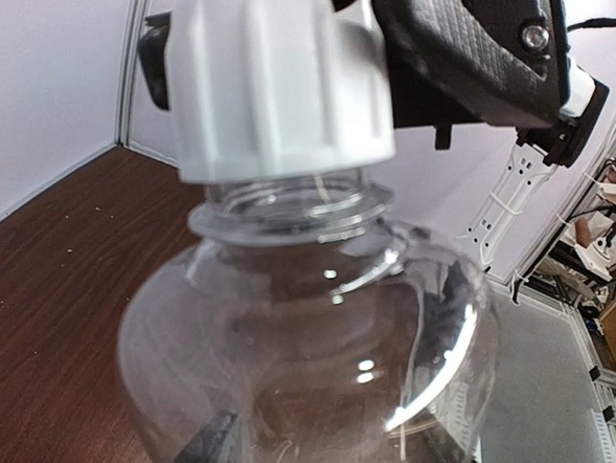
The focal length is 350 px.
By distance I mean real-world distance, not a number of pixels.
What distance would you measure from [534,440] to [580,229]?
989 mm

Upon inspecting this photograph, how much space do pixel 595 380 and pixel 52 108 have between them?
1250 mm

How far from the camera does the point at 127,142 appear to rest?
779mm

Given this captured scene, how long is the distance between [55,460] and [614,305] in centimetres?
337.7

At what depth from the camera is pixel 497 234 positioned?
1.467 ft

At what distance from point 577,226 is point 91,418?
147.8cm

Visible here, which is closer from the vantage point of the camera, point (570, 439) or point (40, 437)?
point (40, 437)

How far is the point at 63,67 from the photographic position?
1.611ft

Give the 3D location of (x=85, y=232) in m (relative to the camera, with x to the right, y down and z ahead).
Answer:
(-0.362, -0.001, 0.495)

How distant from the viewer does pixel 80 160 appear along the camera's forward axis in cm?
63.8

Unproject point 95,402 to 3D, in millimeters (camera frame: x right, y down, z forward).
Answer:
(-236, 186, 308)

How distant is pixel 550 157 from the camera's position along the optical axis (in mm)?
372

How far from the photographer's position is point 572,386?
535 millimetres

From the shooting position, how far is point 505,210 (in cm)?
42.8

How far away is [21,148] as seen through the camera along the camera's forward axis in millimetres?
466

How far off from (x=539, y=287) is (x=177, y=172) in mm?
949

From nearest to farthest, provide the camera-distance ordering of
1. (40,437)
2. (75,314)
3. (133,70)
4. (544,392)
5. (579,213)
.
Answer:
(40,437), (75,314), (544,392), (579,213), (133,70)

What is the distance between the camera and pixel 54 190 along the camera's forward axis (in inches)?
21.31

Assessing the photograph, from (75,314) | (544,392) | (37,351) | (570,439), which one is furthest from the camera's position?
(544,392)

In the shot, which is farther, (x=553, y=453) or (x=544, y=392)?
(x=544, y=392)

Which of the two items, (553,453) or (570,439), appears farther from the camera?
(570,439)

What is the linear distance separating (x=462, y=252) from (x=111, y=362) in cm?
50.3

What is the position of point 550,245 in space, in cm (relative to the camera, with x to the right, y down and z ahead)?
(54.2, 2.9, 65.9)
